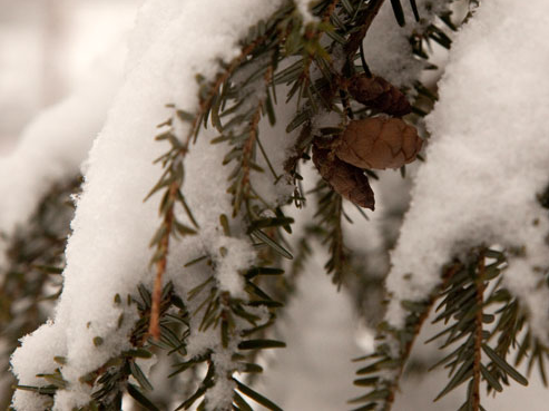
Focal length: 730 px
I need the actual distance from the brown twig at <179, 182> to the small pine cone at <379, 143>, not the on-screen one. The distance separating the brown twig at <179, 182> and the small pine cone at <379, 143> is roughly 4.8cm.
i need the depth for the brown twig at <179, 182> Along the camera's viewing axis, the brown twig at <179, 182> is 14.4cm out.
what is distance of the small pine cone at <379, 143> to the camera Relative to the camera, the small pine cone at <379, 143> sits at a depth of 16.8cm.
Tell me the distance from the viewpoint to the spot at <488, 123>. The spot at <488, 123> sits 15.3cm from the camera.
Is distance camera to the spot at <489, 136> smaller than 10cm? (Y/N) N
